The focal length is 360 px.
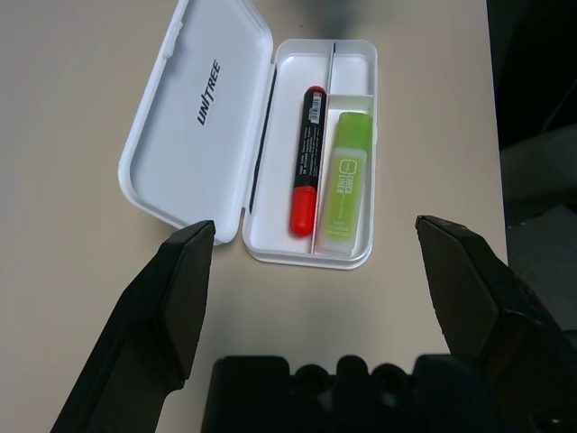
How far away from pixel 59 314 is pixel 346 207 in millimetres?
203

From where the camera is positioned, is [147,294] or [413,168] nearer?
[147,294]

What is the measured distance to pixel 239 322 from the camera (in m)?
0.224

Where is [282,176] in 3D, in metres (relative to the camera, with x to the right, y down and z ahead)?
(-0.004, -0.032, 0.266)

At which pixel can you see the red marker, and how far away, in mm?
[306, 163], 257 mm

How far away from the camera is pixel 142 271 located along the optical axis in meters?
0.091

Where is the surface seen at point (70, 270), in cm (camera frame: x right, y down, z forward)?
(-15.0, 3.6, 24.5)

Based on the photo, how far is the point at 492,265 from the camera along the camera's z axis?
3.43 inches

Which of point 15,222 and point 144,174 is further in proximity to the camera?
point 15,222

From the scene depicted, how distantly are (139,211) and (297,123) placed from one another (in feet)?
0.455

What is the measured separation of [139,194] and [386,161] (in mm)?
177

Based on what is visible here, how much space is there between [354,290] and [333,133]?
0.409 feet

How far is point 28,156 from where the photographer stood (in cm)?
28.8

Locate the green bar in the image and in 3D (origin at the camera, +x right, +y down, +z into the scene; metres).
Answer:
[344,181], at (0.041, -0.026, 0.254)

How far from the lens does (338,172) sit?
10.17 inches

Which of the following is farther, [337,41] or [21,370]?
[337,41]

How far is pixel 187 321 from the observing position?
9.4 cm

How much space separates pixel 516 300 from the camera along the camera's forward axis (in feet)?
0.253

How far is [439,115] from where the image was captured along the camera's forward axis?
0.939ft
